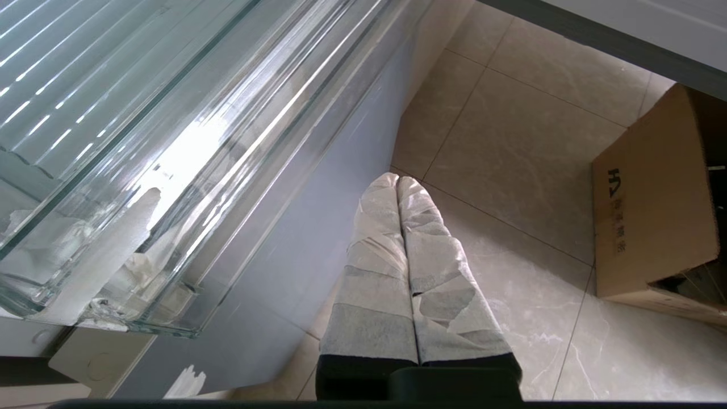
How far away does point (618,374) sit from the point where this was shot, in meters?
1.05 m.

Is the distance from the camera to the floor tiles at (510,170) greater than the distance to point (539,277)?
Yep.

i need the depth for point (585,83)
Answer in meters.
1.52 m.

Point (455,174) or point (650,154), farther from camera?
Point (455,174).

Under 1 m from the camera, point (452,90)?
Nope.

How far away does point (678,257) sit from the point where this was shot, in meters?
0.84 m.

Give me the direct distance from the floor tiles at (510,170) to point (452,90). Answer in meters.
0.41 m.

